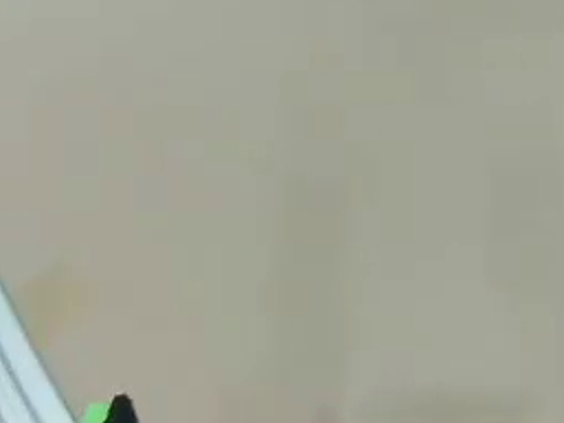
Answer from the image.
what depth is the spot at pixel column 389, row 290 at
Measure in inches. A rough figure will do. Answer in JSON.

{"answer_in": 18}

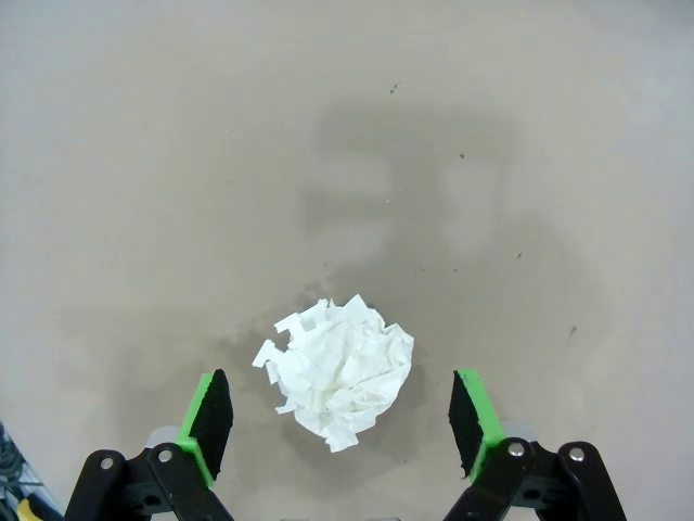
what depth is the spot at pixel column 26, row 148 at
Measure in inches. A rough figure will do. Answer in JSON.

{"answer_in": 7}

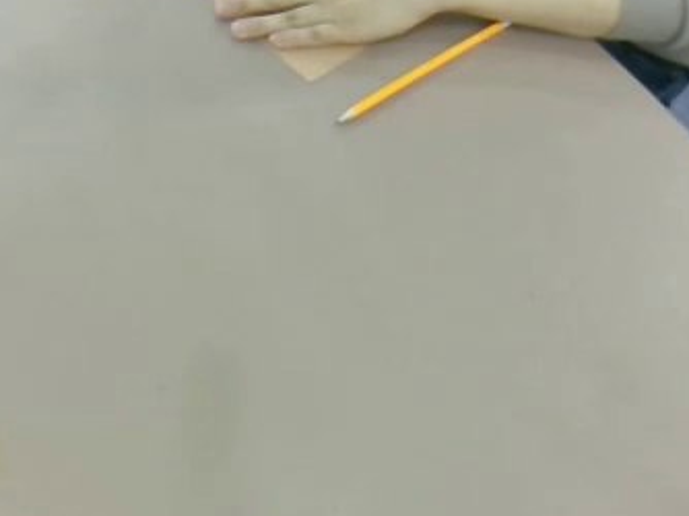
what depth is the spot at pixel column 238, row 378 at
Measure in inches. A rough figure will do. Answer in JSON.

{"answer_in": 18}

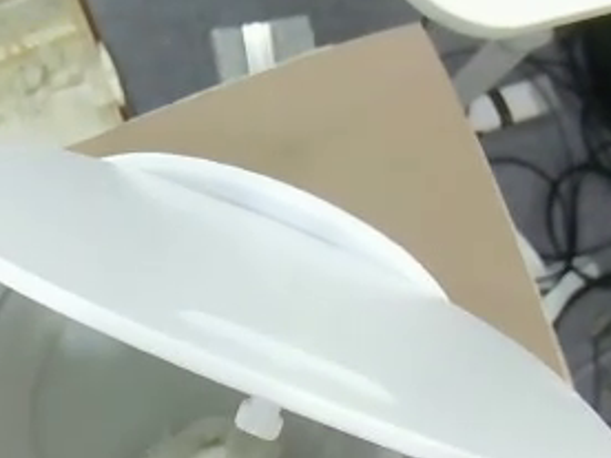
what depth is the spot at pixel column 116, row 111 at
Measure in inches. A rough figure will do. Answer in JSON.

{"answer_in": 40}

